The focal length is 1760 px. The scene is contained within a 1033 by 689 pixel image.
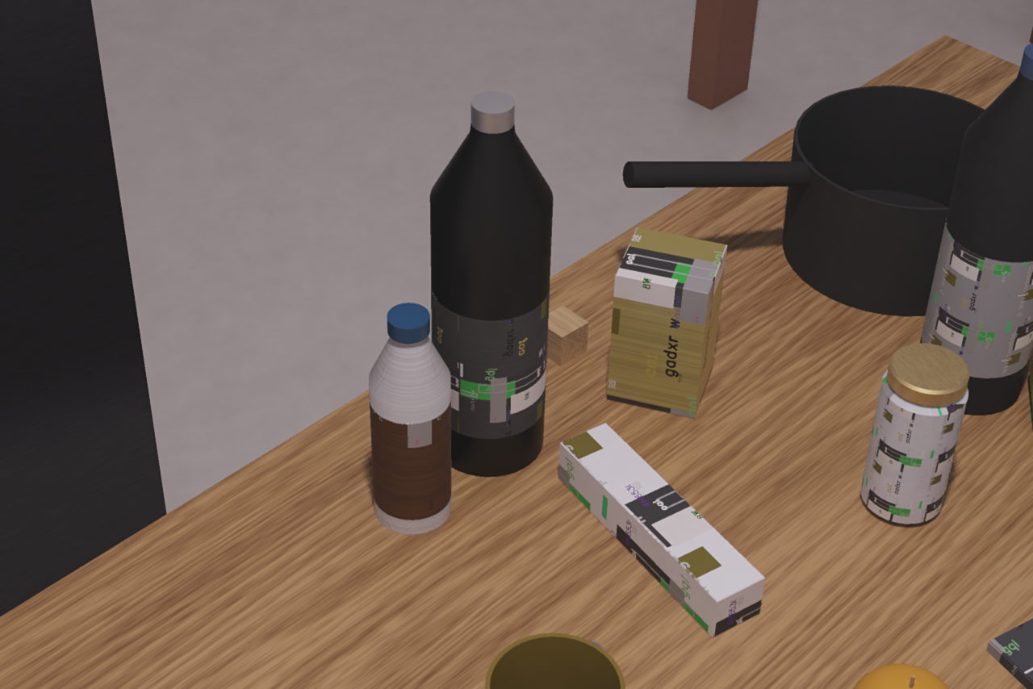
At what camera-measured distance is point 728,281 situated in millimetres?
1566

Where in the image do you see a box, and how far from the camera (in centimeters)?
(665, 321), 137.0 centimeters

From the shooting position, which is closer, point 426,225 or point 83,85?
point 83,85

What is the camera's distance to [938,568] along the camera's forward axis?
129.8 cm

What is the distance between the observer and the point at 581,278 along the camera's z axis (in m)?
1.565

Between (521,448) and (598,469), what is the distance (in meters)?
0.071

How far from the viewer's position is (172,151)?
3.101 m

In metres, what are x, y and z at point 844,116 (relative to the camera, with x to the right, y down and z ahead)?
(0.302, -0.210, 1.618)

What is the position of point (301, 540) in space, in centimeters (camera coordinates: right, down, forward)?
(-16.0, 14.6, 130.7)

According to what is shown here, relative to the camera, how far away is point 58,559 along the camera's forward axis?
2213 mm

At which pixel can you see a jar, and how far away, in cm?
(915, 433), 126.9 cm

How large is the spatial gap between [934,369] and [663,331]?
0.715 ft

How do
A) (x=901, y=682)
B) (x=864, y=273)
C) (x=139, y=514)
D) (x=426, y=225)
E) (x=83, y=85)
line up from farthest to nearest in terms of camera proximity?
(x=426, y=225)
(x=139, y=514)
(x=83, y=85)
(x=864, y=273)
(x=901, y=682)

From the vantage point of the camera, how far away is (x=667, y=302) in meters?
1.358

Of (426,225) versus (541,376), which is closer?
(541,376)

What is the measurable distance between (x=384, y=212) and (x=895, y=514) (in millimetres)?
1759

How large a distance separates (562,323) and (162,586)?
40.3cm

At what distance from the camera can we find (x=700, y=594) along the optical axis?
123.4cm

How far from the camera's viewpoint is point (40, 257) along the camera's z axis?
6.413 feet
